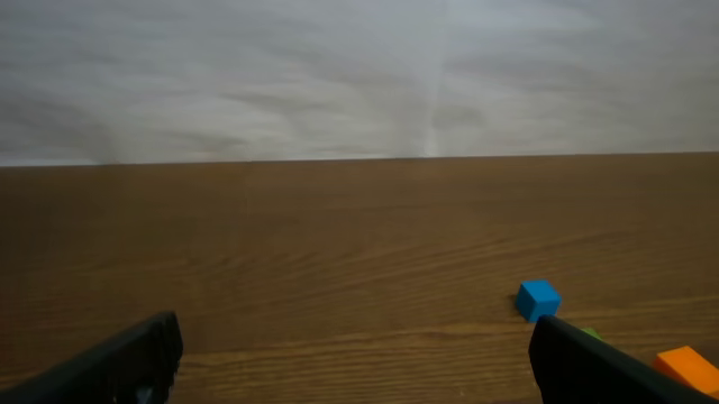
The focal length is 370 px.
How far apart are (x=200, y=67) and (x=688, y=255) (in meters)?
0.70

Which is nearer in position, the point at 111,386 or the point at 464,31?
the point at 111,386

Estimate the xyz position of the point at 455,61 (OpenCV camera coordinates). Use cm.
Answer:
(17.2, -23.3, 59.7)

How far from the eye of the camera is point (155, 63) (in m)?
0.53

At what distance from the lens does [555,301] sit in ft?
1.08

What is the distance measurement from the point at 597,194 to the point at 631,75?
0.26m

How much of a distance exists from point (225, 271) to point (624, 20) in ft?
2.41

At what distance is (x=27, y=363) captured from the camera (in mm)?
278

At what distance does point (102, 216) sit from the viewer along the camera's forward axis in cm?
46.0

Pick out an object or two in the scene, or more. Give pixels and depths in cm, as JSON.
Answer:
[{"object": "orange cube", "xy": [686, 367], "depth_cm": 21.5}, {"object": "blue cube", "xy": [539, 300], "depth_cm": 33.0}]

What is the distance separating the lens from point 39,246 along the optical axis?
0.40 m

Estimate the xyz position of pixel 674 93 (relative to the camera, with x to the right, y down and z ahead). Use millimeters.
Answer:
(624, -211, 696)

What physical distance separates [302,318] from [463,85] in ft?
1.58

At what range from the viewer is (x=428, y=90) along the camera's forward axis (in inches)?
24.20

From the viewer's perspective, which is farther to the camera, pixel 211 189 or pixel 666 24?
pixel 666 24

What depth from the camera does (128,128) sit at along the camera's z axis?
56.7 centimetres

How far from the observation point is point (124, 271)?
0.37 meters
